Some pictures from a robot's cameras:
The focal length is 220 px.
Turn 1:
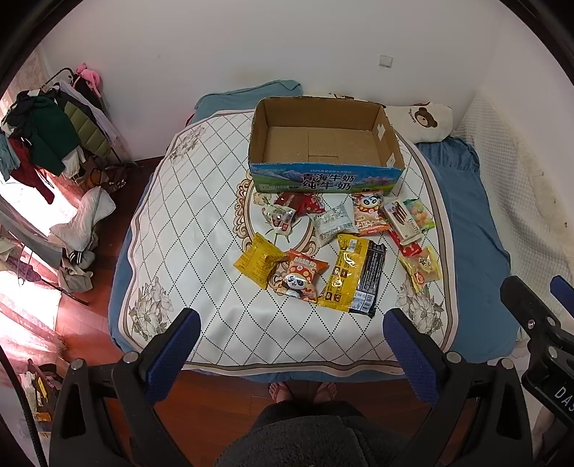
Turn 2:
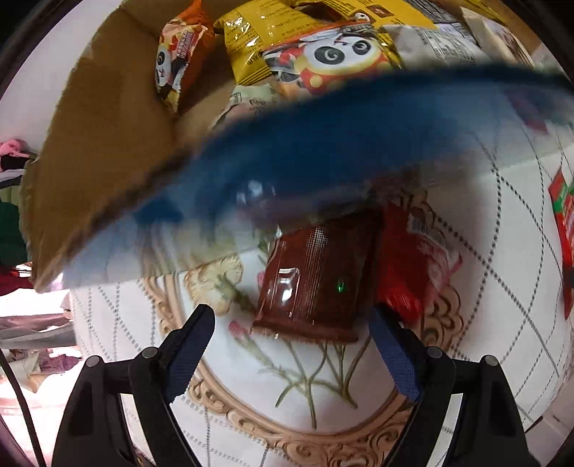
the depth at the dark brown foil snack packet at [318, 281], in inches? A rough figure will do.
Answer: 4 in
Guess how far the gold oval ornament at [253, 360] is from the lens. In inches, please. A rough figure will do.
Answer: 5 in
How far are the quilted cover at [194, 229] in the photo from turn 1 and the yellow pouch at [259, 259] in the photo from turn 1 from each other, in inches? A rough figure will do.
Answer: 6 in
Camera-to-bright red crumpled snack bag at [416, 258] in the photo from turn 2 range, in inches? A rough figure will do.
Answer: 4 in
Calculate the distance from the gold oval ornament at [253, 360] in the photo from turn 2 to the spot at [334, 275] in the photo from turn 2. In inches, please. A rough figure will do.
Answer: 3 in
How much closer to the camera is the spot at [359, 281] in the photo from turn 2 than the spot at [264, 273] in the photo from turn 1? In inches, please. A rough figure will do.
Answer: 12 in
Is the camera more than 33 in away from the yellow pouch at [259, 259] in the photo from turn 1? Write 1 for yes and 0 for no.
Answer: 0
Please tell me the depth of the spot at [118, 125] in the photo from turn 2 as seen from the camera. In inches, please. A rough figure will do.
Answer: 4 in
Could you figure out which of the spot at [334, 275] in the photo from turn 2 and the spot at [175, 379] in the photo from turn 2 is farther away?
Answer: The spot at [334, 275] in the photo from turn 2
